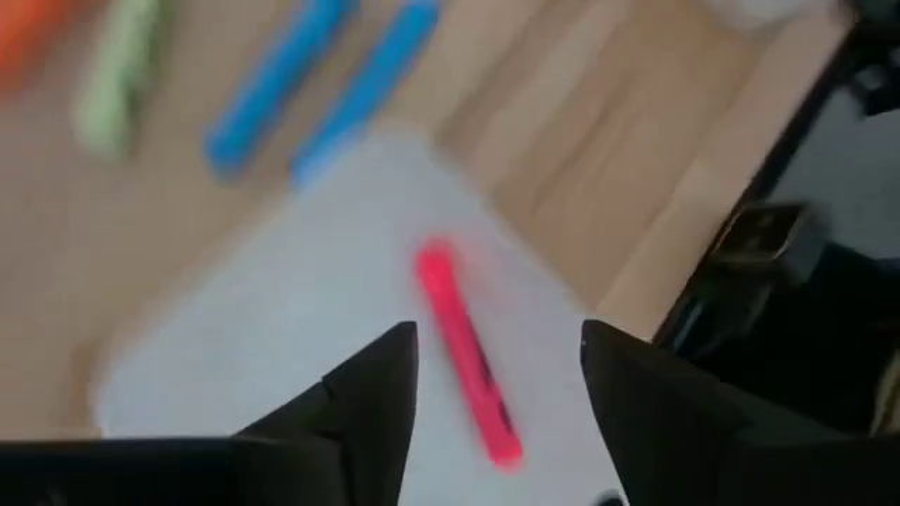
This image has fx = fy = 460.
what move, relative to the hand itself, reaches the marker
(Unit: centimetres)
Roughly 0.3 cm to the left, 7.4 cm down and 11.5 cm forward.

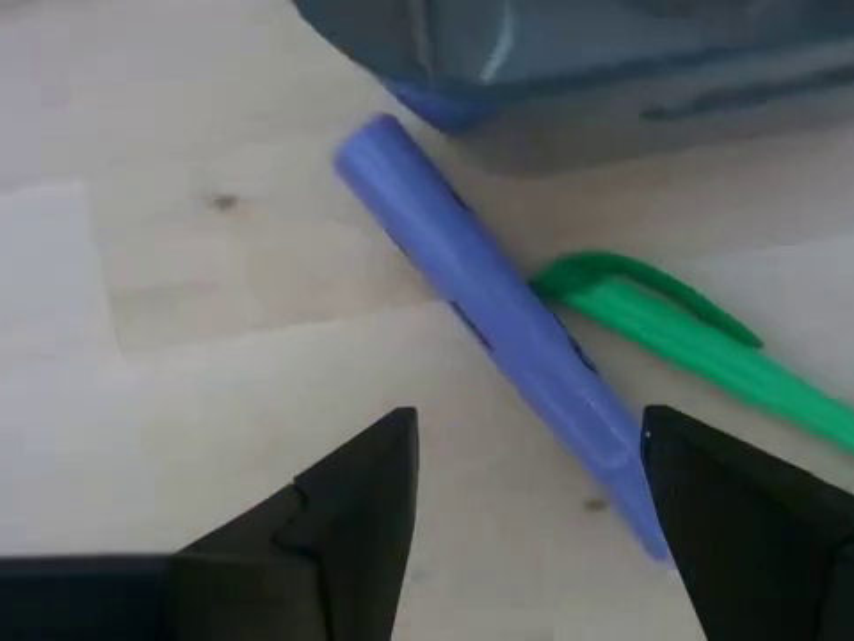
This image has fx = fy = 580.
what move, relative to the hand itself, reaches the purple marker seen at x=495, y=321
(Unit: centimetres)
Roughly 0.5 cm to the left, 1.1 cm up and 2.9 cm forward.

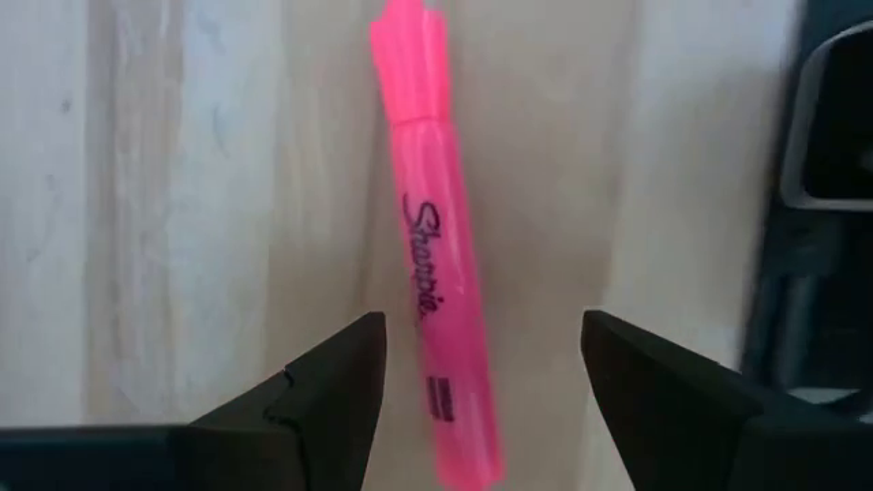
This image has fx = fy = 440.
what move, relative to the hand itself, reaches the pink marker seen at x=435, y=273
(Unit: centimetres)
Roughly 1.1 cm to the left, 1.5 cm up and 0.1 cm back.

